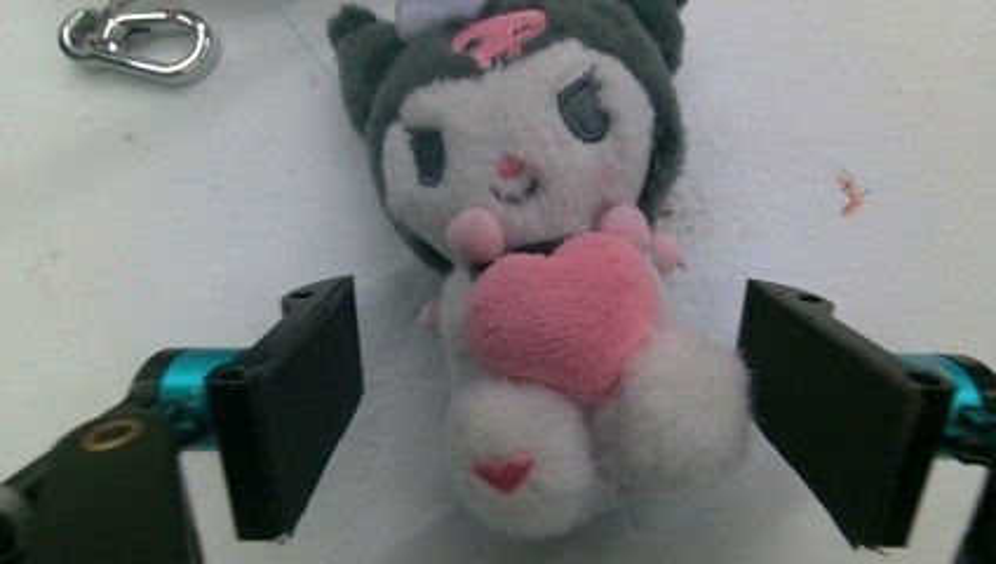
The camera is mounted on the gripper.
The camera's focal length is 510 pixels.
Suppose a tracker confused the two and placed the metal clip seen at (97,31) at the small plush toy seen at (510,92)'s location. In the image, is its error toward the left or right? right
Measured horizontally, which is nearer the left border of the photo: the pink heart seen at (564,306) or the metal clip seen at (97,31)? the metal clip
Dragging both straight at the camera, does the metal clip seen at (97,31) reach it after the pink heart seen at (564,306)? yes
